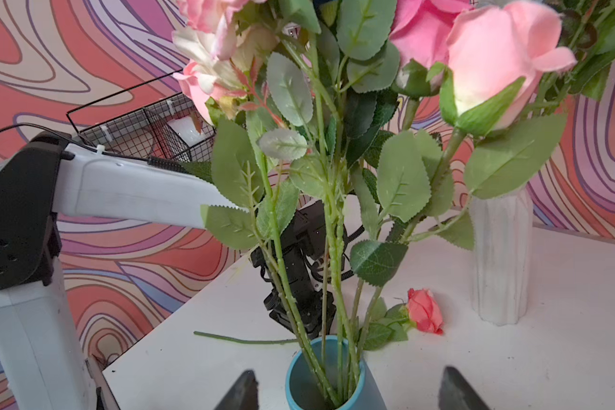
Which side should I shove the white vase from, left or right, so it slides out of the frame across the more distant side edge? right
If both were the same real size, which would look smaller in the photo: the white vase or the pink rose at pixel x=502, y=42? the white vase
If I push the white vase from its left side, will it move away from the centre or toward the centre of the photo? away from the centre
Are both of these false from the camera's view: 'the pink rose at pixel x=502, y=42 is right of the gripper' and 'the gripper is left of the pink rose at pixel x=502, y=42'? no
If the two were slid sideways, each keeping its distance from the camera, until they overlapped in the picture, which of the white vase or the pink rose at pixel x=502, y=42 would be partly hidden? the white vase
